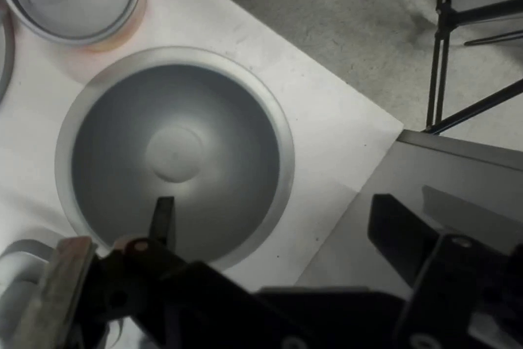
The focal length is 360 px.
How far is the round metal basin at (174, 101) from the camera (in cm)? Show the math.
Physical size ≈ 16.6 cm
Edge pixels: (60, 130), (293, 175)
Size in pixels = sqrt((293 - 60)^2 + (175 - 130)^2) = 237 px
Distance = focal length * physical size / size in pixels = 360 * 16.6 / 237 = 25.2 cm
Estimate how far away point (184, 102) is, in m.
0.269
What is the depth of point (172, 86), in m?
0.261
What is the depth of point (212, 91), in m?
0.263
